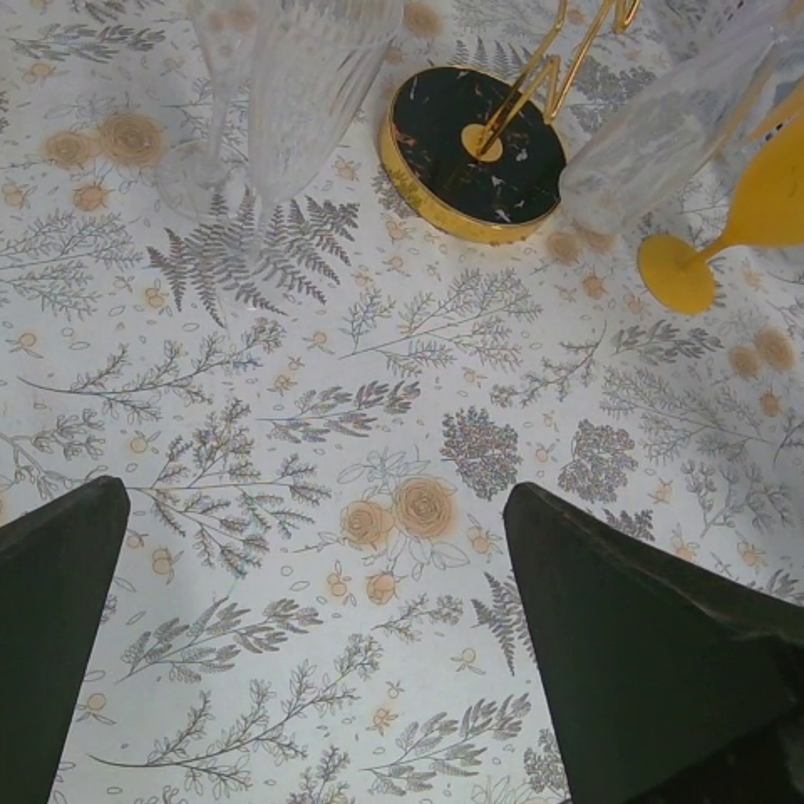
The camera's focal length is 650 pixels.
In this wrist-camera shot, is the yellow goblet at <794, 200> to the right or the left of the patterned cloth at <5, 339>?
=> Right.
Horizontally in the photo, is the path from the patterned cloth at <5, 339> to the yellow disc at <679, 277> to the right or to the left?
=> Right.
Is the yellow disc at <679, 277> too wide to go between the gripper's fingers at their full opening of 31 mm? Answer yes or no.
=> Yes.
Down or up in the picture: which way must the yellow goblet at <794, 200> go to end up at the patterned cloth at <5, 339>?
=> Down.
